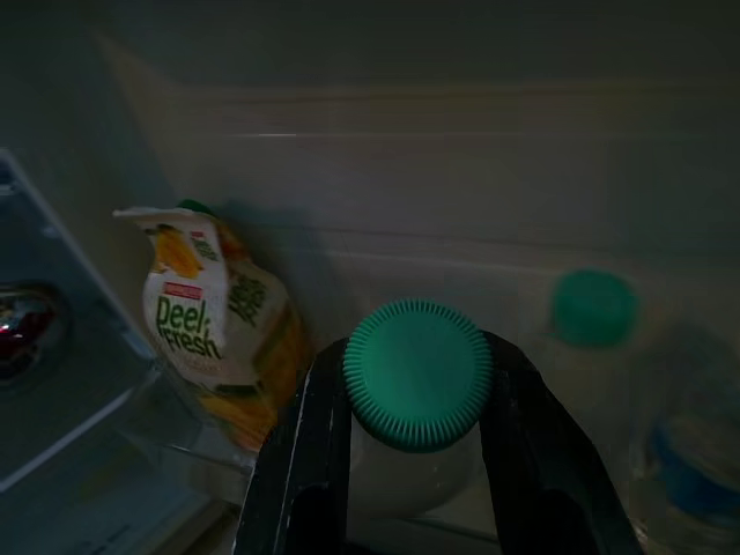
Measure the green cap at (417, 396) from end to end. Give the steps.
True size: about 2.9 cm
Endpoints: (417, 300), (417, 451)
Size in the image = 451 - 300 = 151 px
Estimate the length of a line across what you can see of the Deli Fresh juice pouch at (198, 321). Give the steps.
True size: about 8.6 cm
Endpoints: (161, 349), (266, 272)
Size in the image = sqrt((266 - 161)^2 + (349 - 272)^2) = 130 px
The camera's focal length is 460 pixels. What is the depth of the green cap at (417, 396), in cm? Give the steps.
Distance = focal length * true size / size in the image = 460 * 2.9 / 151 = 8.8 cm
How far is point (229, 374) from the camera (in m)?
0.292
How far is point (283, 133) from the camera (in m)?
0.242
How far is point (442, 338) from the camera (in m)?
0.088
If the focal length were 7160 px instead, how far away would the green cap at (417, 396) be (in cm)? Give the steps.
Distance = focal length * true size / size in the image = 7160 * 2.9 / 151 = 137.5 cm
